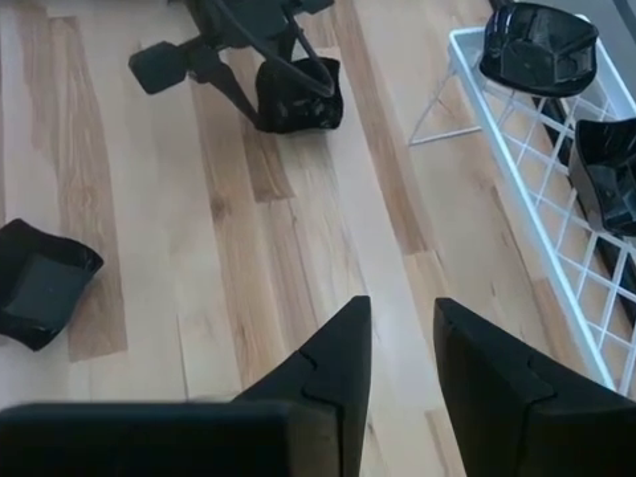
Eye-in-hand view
From the hand camera's perspective, the black dish @ x=539, y=58 is offset from the gripper centerline by 0.07m up.
The separation between the fingertips and the glossy black teardrop-shaped mini plate @ x=15, y=296 measures 0.37m.
To center on the black dish @ x=539, y=58, the arm must translate right.
Along the tool axis, the black dish @ x=539, y=58 sits beyond the tool tip by 0.25m.
